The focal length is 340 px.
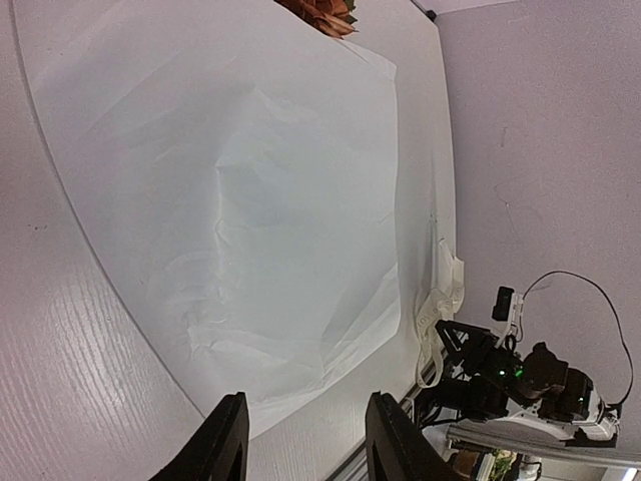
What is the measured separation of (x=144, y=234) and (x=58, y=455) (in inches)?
6.11

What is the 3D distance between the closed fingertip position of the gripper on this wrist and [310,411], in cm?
27.3

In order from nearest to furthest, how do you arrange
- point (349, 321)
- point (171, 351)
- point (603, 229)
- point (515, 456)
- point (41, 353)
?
point (41, 353) → point (171, 351) → point (349, 321) → point (603, 229) → point (515, 456)

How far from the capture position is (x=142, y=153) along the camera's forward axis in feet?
0.496

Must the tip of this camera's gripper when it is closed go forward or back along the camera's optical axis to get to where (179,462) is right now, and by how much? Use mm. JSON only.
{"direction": "back", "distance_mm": 37}

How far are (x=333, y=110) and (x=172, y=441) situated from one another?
0.264 m

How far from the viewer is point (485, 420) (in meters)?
0.510

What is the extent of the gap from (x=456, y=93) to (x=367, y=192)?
1.801ft

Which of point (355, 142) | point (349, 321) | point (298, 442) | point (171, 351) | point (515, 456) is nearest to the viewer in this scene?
point (171, 351)

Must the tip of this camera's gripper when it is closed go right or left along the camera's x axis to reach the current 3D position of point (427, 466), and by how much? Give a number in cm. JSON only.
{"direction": "right", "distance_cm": 2.3}

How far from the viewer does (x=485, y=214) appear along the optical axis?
0.674m

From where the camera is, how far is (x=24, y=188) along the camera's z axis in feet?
0.441

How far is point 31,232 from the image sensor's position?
13.9 centimetres

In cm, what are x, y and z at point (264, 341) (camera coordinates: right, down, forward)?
(-3.2, 7.2, 22.2)

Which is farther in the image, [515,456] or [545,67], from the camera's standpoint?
[515,456]

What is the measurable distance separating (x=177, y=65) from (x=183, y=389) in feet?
0.673

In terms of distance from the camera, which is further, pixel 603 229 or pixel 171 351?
pixel 603 229

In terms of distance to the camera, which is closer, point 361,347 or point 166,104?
point 166,104

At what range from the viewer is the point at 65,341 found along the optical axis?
153mm

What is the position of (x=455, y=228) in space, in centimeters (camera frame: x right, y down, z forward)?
(30.5, -1.1, 68.5)

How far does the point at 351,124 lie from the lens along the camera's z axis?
0.240 m

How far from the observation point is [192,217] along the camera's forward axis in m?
0.171

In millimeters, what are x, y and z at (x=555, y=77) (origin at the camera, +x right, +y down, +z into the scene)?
(494, -317, 520)

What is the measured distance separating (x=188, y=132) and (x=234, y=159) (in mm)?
29

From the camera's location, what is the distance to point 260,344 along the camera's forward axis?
22.0 cm

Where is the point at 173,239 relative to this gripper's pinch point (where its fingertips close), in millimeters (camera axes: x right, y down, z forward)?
(-73, -49, 76)

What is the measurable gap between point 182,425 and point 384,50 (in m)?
0.493
